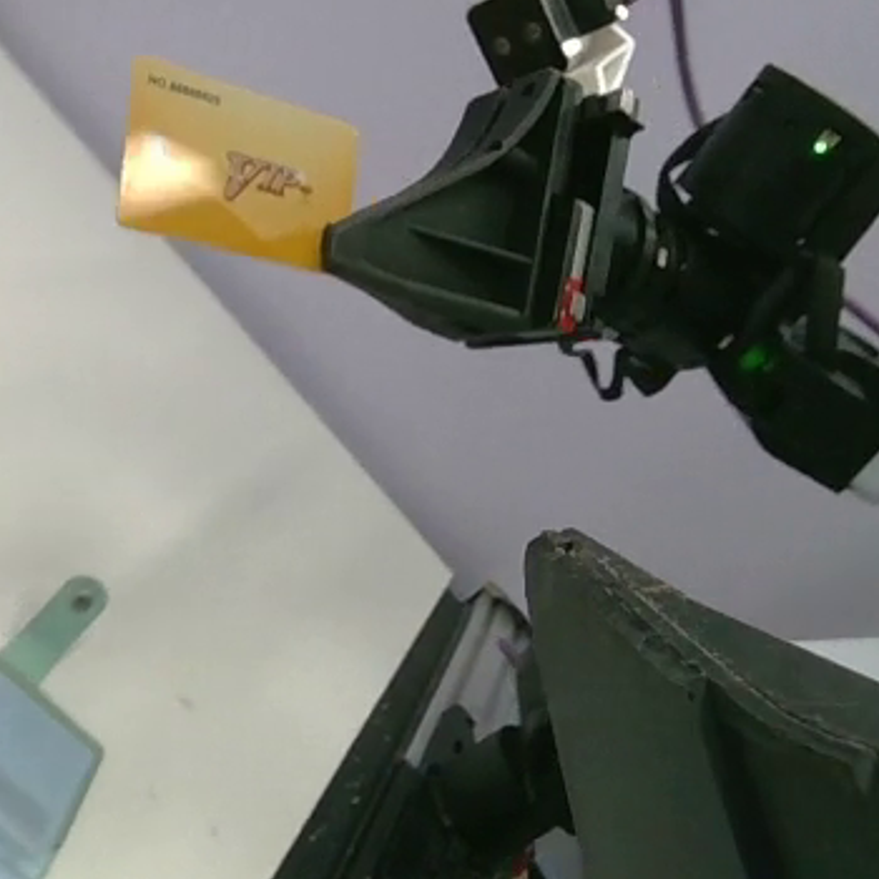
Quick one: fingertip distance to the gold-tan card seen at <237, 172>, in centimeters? 19.5 centimeters
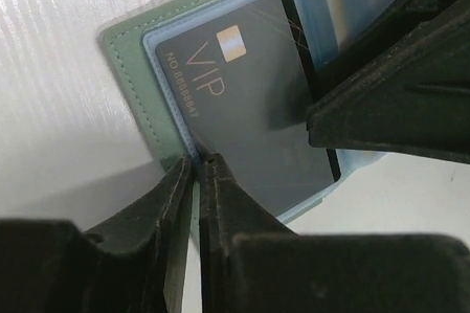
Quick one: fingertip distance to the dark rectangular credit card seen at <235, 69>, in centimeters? 3.7 centimeters
